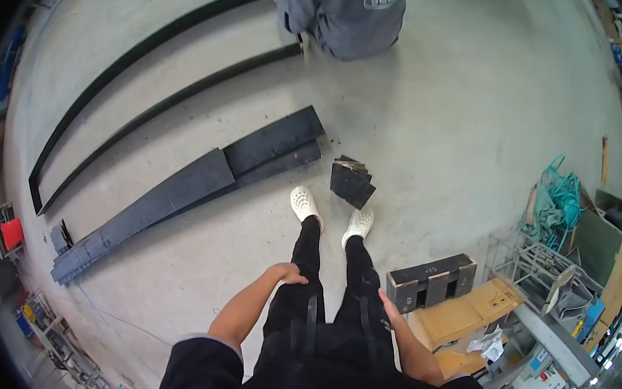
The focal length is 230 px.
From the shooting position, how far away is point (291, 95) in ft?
3.586

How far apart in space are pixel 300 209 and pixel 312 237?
20.4 cm

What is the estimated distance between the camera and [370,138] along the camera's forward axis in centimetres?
114.9

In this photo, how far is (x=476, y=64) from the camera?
3.495ft

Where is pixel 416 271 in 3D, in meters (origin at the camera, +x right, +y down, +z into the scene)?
(0.660, 0.484, 1.276)

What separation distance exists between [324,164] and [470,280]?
1.250m

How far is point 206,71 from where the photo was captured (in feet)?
3.385

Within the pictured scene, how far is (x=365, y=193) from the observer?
102.7 cm

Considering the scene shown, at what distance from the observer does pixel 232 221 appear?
1.238m

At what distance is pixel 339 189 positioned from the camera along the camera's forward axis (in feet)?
3.391

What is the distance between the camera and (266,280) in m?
0.526

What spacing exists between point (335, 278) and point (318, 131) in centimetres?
79.6

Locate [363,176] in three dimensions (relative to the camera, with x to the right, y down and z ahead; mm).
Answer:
(234, -80, 1014)

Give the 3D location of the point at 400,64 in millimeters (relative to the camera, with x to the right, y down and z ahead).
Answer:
(504, -751, 1096)

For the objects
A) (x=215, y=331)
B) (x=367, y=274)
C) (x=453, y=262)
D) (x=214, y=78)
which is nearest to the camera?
(x=215, y=331)

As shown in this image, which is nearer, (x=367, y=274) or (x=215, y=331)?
(x=215, y=331)

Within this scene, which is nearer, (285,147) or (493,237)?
(285,147)

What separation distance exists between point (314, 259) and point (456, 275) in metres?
1.004

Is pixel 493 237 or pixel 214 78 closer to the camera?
pixel 214 78

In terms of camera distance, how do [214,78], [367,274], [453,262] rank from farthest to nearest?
[453,262] > [214,78] > [367,274]

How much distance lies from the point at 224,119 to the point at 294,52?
50.2 centimetres

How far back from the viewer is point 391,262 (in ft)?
4.370

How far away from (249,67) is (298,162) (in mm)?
569
